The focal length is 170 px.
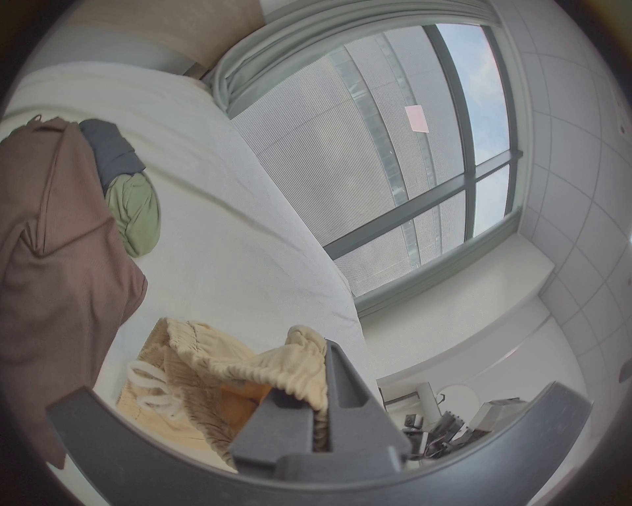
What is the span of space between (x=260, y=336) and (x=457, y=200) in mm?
1900

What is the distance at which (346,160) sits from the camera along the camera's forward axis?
3.723ft

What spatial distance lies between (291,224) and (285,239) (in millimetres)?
213

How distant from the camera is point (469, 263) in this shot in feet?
5.60

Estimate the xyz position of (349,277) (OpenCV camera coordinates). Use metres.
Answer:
(0.334, 0.241, 1.675)

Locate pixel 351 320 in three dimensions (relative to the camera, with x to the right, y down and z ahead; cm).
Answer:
(23.7, 45.1, 109.5)

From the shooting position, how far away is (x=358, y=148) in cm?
108.4

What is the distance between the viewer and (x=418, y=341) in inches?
62.83

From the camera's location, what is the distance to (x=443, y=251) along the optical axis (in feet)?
5.53

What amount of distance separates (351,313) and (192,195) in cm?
118.1

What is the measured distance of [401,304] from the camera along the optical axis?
6.349 feet

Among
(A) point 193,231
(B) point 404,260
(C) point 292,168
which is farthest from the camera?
(B) point 404,260

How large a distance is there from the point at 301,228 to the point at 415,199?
1.09m

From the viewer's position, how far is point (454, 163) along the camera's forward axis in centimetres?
119.3

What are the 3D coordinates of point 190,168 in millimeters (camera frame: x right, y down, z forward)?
(-325, -220, 354)

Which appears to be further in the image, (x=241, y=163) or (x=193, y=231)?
(x=241, y=163)

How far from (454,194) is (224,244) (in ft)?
5.82

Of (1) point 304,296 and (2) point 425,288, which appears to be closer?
(1) point 304,296

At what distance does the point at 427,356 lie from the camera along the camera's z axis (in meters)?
1.46

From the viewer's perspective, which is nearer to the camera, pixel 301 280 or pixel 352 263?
pixel 301 280

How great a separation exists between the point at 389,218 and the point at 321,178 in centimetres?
68.8

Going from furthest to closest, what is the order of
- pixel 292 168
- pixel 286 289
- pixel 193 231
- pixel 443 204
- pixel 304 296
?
pixel 443 204, pixel 292 168, pixel 304 296, pixel 286 289, pixel 193 231

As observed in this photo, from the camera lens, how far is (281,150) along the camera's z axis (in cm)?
103.1
